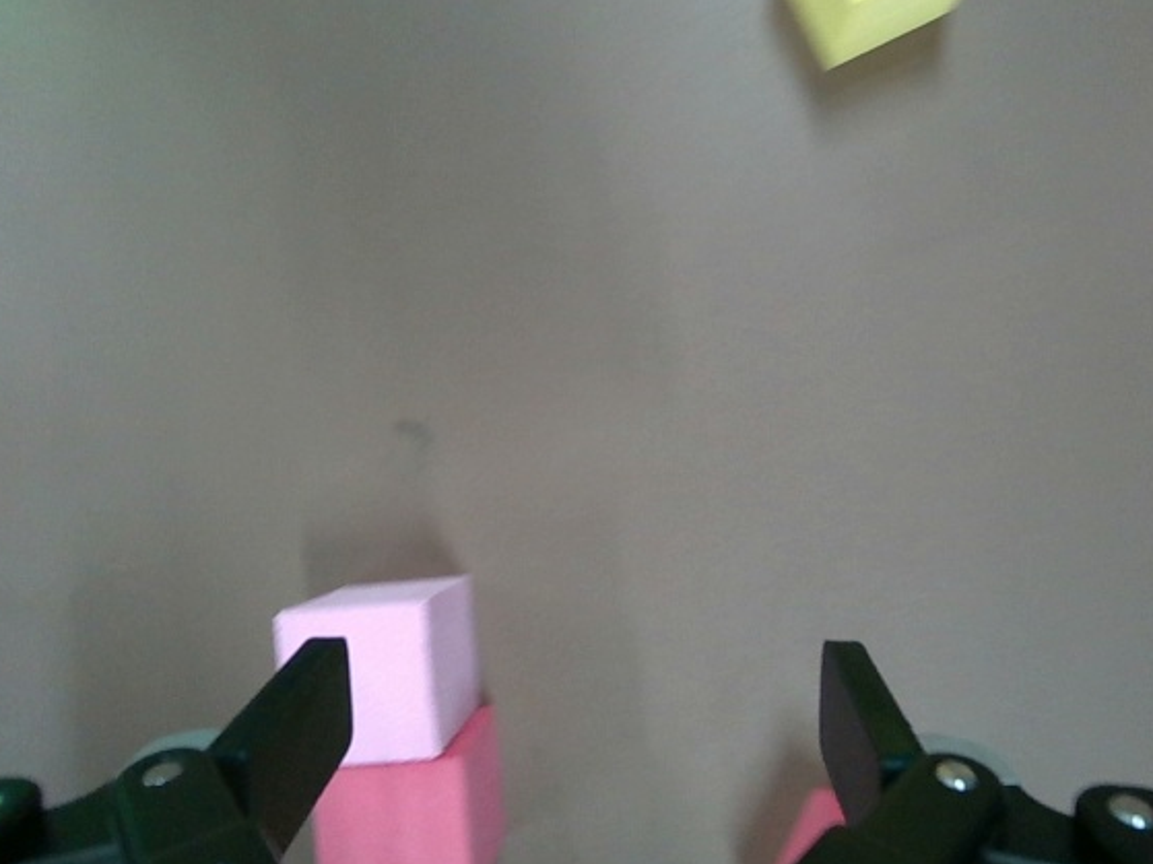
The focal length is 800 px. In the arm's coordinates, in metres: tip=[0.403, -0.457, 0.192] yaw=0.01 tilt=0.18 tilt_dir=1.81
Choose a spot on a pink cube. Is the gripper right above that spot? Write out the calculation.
Pink cube: at (384, 658)
Where the gripper would land: (633, 558)
Gap right in the picture ≈ -0.093 m
Gap up in the picture ≈ -0.029 m
Picture right, in the arm's axes = (cos(yaw), sin(yaw)) = (cos(0.01), sin(0.01)) = (1.000, 0.010)
Picture up, in the arm's axes = (-sin(yaw), cos(yaw)) = (-0.010, 1.000)
Move = gap right × picture right + gap up × picture up = -0.093 × (1.000, 0.010) + (-0.029) × (-0.010, 1.000) = (-0.093, -0.030) m
Target = tip + move = (0.403, -0.457) + (-0.093, -0.030) = (0.310, -0.487) m
Length of the move = √((-0.093)² + (-0.030)²) = 0.098 m
Lined up (within 0.02 m)? 0.098 ≥ 0.02, so no
